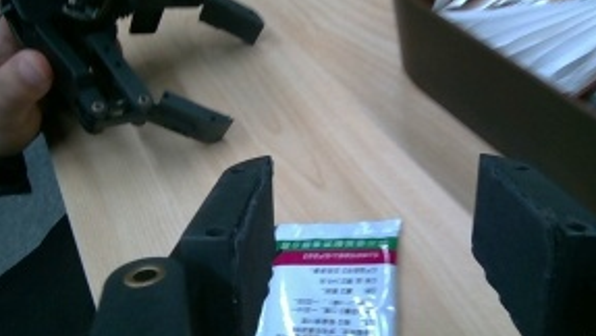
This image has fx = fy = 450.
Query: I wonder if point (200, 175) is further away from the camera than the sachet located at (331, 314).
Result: Yes.
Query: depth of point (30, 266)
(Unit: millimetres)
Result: 353 mm.
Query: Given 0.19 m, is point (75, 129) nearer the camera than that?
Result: No.
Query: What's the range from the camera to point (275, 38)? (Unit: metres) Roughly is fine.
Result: 0.31 m.
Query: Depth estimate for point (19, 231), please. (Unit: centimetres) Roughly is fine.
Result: 112 cm.
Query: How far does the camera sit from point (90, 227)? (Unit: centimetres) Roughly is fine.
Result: 26 cm.
